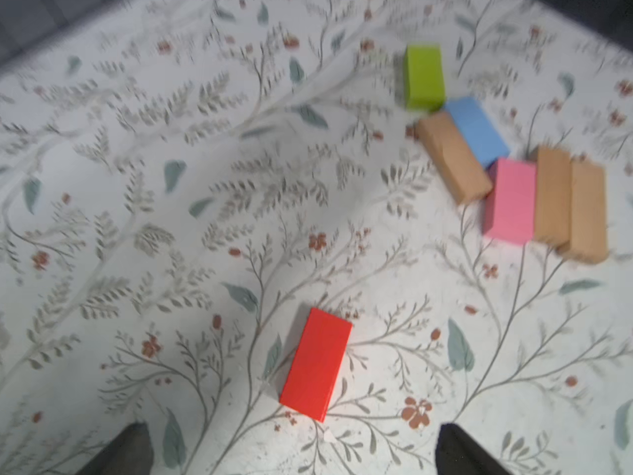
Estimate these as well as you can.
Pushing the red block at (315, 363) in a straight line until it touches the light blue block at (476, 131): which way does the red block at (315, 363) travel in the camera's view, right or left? right
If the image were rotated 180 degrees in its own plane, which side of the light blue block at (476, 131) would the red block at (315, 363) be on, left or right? right
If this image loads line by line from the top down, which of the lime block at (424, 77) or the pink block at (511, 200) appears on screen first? the lime block
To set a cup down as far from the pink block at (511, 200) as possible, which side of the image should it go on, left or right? left
